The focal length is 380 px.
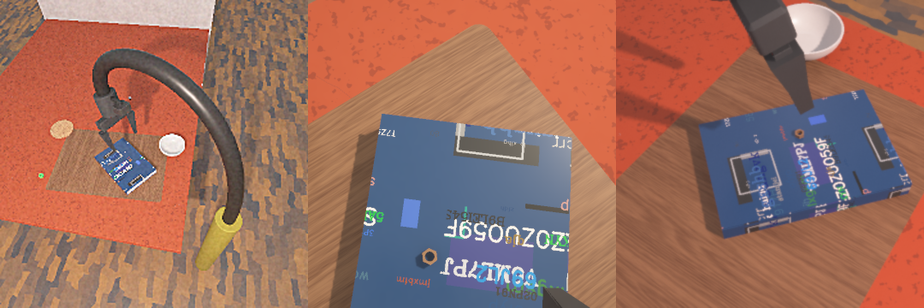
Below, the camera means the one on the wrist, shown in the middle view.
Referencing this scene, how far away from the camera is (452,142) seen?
0.280 meters

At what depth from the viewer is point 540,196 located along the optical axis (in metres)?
0.278

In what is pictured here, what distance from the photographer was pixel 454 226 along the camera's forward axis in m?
0.265

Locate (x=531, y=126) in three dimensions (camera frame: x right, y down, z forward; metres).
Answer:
(0.056, -0.023, 0.314)

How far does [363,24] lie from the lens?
1.048 feet

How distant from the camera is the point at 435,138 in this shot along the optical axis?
279 mm

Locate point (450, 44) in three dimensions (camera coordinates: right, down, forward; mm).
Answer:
(-10, -94, 324)

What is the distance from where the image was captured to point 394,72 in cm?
31.1

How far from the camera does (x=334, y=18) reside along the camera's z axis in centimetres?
31.7

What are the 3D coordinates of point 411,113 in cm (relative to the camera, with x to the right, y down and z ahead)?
(-4.1, -3.3, 30.4)

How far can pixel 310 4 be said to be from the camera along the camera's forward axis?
0.318m

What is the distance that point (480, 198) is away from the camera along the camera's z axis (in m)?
0.272

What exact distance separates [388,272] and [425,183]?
0.066m
